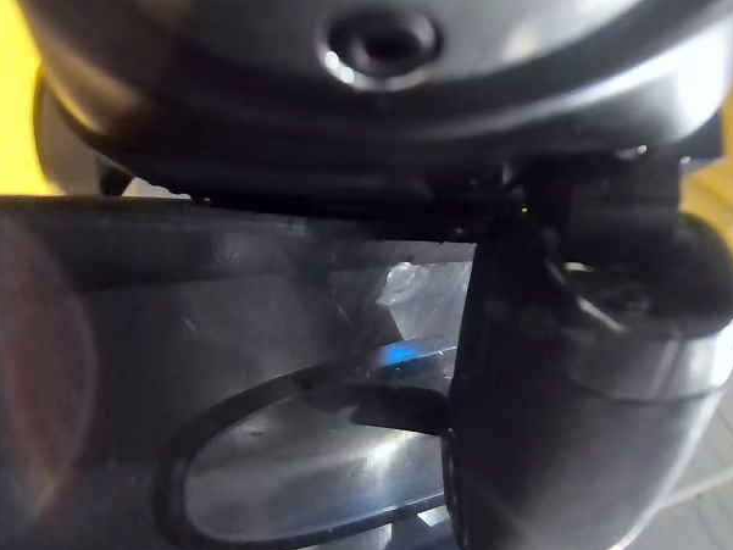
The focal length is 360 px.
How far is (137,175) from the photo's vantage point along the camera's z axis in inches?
2.55

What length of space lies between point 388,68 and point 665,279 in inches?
1.78

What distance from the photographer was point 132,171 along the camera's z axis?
0.210 ft

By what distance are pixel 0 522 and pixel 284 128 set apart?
3.36 inches

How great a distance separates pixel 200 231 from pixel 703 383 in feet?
0.248

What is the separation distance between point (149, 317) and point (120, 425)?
0.072ft

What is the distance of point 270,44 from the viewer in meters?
0.043

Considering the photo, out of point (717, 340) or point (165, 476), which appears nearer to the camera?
point (717, 340)

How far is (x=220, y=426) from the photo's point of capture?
0.075 m

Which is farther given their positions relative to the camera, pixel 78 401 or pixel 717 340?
pixel 78 401

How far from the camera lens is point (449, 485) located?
74 mm

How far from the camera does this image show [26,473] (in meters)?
0.064

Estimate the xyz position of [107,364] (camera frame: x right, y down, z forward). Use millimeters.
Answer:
(-45, 16, 65)

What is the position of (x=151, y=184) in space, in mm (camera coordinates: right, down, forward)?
(-38, -16, 67)

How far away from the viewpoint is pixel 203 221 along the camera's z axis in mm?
62

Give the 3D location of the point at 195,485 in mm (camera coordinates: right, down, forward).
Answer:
(-36, 45, 77)

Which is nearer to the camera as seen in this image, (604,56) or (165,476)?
(604,56)

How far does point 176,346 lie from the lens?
0.223 ft

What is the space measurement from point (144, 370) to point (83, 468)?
22 mm

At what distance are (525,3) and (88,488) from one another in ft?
0.335

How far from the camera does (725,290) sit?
0.044 meters
